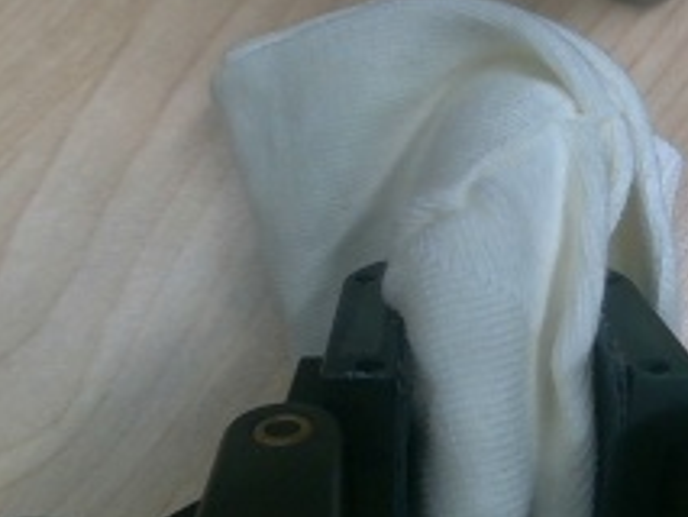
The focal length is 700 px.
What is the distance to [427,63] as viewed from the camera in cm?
9.9

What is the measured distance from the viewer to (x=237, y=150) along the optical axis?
0.12 meters

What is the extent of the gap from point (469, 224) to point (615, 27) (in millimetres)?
66

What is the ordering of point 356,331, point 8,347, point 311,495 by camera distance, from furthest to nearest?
point 8,347, point 356,331, point 311,495

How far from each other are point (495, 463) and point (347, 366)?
21 mm

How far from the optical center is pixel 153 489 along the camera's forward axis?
124 millimetres

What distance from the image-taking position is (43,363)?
130mm

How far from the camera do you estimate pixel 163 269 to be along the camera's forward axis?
0.13 metres

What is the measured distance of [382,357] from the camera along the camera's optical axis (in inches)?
3.14

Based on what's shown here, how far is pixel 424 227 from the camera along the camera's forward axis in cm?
8.7

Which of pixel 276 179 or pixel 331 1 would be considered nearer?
pixel 276 179

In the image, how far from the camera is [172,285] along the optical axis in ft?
0.42

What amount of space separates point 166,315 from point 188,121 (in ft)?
0.12

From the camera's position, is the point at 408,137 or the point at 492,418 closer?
the point at 492,418

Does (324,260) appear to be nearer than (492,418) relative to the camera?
No

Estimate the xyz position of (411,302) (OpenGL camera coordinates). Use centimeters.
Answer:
(0.8, -0.5, -8.6)

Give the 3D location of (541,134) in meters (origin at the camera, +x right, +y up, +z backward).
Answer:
(0.025, 0.016, -0.086)

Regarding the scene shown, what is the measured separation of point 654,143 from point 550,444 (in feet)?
0.15

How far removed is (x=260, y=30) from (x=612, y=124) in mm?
71

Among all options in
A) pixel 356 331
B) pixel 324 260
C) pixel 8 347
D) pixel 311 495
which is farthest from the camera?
pixel 8 347

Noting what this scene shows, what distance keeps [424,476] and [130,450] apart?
0.07 m

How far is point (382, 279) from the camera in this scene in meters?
0.10

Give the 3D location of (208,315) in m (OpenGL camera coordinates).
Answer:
(-0.024, -0.010, -0.128)
